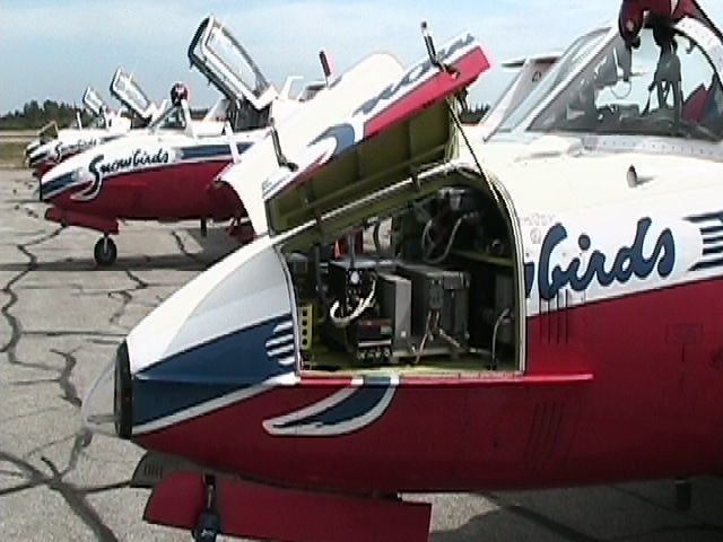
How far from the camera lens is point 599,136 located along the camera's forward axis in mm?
4715

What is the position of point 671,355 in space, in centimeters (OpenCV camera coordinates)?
(108, 29, 398)

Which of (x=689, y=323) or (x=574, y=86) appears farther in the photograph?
(x=574, y=86)

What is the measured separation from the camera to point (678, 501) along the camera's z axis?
5.89 metres

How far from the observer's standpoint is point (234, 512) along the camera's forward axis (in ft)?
12.6

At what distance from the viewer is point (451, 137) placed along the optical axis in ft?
13.5

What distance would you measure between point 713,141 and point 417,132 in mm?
1273

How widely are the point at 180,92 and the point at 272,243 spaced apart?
43.8 ft

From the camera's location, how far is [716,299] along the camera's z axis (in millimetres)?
4023

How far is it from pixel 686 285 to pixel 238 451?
1.64 m

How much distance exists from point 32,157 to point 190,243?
32.5 feet

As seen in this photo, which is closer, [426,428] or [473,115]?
[426,428]

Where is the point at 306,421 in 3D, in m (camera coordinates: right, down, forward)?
(-0.18, 0.49, 3.69)

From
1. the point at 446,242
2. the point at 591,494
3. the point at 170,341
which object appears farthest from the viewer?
the point at 591,494

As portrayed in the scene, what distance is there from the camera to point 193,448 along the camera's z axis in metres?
3.69

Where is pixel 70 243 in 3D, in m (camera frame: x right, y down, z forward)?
(-4.74, -0.45, 18.66)

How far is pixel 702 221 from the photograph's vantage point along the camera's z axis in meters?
4.08

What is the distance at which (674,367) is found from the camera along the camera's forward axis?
399 cm

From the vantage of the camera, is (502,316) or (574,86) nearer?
(502,316)

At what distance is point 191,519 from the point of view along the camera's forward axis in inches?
151

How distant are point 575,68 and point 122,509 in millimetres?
3136

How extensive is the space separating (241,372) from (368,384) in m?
0.41

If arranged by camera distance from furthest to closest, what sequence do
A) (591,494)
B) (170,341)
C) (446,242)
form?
1. (591,494)
2. (446,242)
3. (170,341)
